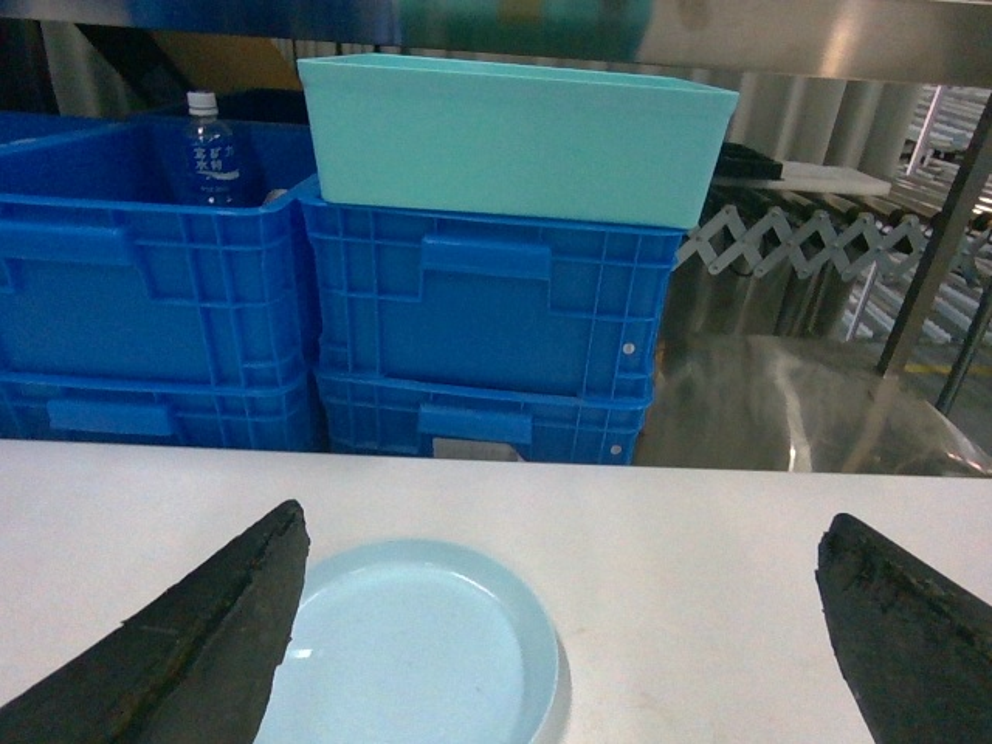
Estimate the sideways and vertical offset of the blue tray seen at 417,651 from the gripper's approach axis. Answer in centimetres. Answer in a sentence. In the gripper's own frame, pointing the fingers straight at the blue tray seen at 417,651 calls for a shift of 6.4 centimetres to the left and 25.8 centimetres down.
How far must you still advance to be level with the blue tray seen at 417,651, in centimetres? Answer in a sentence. The approach depth from the fingertips to the blue tray seen at 417,651 is about 16.6 centimetres.
